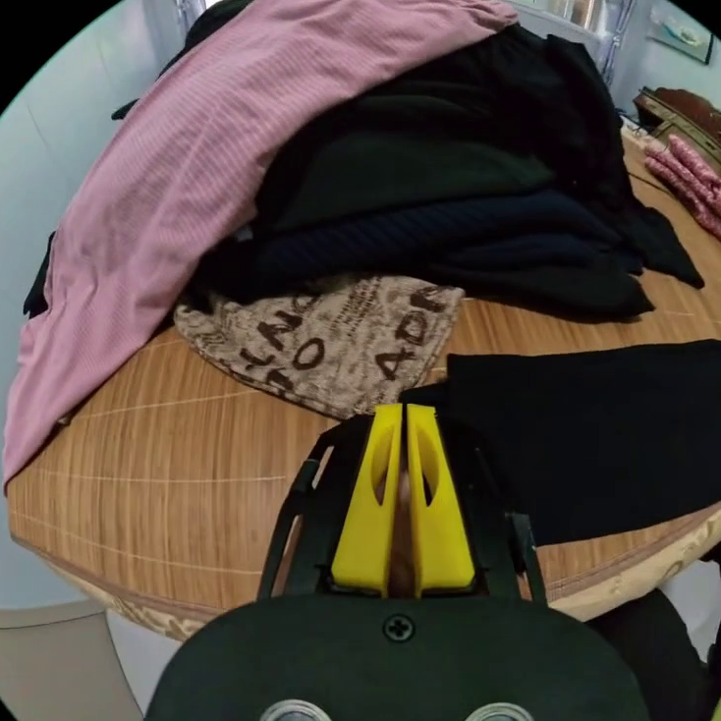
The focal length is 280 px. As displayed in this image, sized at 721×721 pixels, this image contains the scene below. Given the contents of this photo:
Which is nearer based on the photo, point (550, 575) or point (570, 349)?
point (550, 575)

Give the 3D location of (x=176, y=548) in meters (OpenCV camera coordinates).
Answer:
(-0.202, 0.180, 0.210)

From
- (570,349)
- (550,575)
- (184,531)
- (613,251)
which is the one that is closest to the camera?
(550,575)

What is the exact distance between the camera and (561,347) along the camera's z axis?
0.869ft

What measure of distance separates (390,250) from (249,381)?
7.66 inches

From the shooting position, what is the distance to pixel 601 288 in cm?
25.7

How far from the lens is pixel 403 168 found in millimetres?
253

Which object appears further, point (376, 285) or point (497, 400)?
point (376, 285)

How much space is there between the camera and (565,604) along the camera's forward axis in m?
0.140

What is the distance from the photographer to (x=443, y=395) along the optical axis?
246 millimetres

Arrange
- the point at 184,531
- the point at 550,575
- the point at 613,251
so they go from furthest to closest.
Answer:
1. the point at 613,251
2. the point at 184,531
3. the point at 550,575

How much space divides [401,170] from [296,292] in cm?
18.0

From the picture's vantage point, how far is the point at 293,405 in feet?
0.891

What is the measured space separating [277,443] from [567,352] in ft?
1.078

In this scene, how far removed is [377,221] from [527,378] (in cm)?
22.0

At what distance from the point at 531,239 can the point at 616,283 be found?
13.6 cm

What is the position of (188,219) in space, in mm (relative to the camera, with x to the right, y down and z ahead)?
(-174, -147, 237)

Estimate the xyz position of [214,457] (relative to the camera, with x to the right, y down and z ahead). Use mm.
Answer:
(-153, 92, 254)

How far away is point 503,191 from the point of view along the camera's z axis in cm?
25.5

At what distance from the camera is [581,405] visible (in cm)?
22.5

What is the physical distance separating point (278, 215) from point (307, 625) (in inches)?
12.51

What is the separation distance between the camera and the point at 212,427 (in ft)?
0.884
